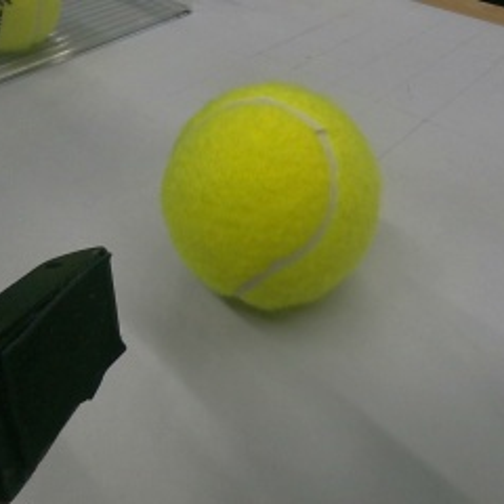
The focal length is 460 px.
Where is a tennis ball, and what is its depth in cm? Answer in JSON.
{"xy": [269, 196], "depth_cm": 11.2}
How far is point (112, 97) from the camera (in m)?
0.248
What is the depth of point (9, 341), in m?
0.060
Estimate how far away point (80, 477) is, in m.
0.117
